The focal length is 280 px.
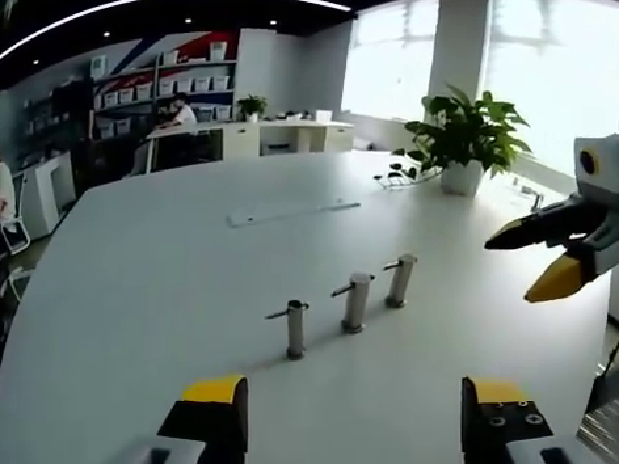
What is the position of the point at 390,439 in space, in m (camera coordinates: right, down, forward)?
(0.058, 0.162, 0.166)

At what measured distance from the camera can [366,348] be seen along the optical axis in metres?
0.26

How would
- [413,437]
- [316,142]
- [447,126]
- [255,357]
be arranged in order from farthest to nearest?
[316,142] > [447,126] > [255,357] > [413,437]

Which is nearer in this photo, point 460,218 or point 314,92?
point 460,218

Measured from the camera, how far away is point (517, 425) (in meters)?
0.05

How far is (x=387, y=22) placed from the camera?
119.54 inches

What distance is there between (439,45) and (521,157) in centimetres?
154.8

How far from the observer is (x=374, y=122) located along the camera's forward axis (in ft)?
11.86

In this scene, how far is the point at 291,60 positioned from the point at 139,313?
582.6 centimetres

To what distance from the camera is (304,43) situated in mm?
4814

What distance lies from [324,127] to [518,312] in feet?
10.90

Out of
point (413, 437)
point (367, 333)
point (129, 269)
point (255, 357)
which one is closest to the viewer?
point (413, 437)

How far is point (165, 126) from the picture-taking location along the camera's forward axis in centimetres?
324.2

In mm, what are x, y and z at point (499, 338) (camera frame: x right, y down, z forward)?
(224, 125, 257)

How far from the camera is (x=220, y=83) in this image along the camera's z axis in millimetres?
4427

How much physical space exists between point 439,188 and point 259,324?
0.79 meters

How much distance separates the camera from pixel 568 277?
136 mm

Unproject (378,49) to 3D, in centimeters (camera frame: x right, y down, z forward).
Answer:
(87.9, -268.4, 330.5)

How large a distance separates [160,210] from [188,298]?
0.34m

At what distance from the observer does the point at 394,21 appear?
2931 mm

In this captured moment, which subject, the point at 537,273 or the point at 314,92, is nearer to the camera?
the point at 537,273

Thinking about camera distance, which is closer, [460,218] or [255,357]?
[255,357]

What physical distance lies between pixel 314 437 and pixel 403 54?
391.1 centimetres
